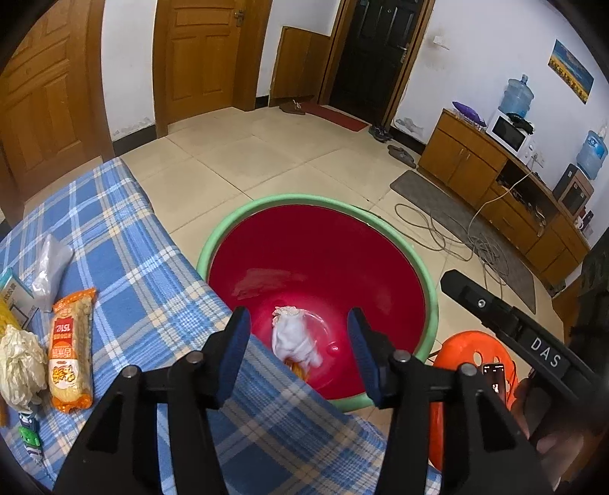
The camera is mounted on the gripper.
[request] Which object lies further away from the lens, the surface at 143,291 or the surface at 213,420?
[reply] the surface at 143,291
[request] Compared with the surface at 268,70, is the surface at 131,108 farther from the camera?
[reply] no
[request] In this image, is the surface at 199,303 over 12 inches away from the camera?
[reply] no
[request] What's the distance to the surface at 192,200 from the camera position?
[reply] 40.0 inches
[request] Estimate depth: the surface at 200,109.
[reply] 65.3 inches
